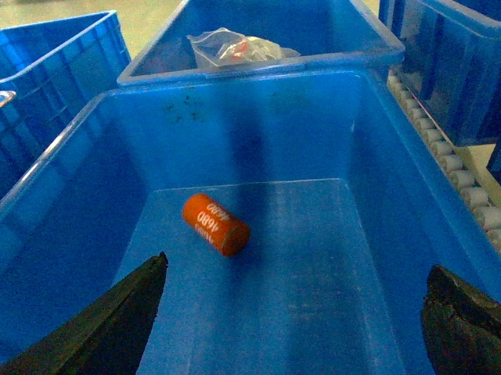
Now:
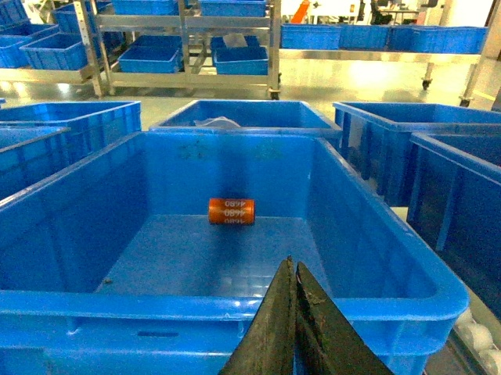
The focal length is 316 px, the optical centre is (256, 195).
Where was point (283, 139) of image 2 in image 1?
[312, 78]
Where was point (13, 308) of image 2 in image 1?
out of view
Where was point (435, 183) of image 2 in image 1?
out of view
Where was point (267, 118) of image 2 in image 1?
[284, 11]
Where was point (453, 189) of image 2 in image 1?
out of view
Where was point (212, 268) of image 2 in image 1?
[231, 278]
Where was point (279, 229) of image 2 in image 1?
[312, 201]
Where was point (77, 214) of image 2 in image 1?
[26, 278]
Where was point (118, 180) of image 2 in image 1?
[86, 185]
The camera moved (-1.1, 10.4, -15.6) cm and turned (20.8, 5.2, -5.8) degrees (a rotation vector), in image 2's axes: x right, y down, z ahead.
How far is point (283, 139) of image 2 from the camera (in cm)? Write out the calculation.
Same point in image 1: (312, 78)
Lens distortion: small
With the camera's turn undone = (312, 78) rotated by (-20.8, -5.2, 5.8) degrees = (285, 203)
Parallax in y = 203 - 139 = 64 px
Pixels from centre = 203 - 195 = 8 px
Depth = (focal length × move down - pixels from centre × move ahead) / parallax = (316 × 10.4 - 8 × (-15.6)) / 64 = (3286.4 - (-124.8)) / 64 = 3411.2 / 64 = 53.3 cm
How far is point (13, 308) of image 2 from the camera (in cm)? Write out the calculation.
Same point in image 1: out of view, so can't triangulate
Depth by eye ≈ 15.9 cm
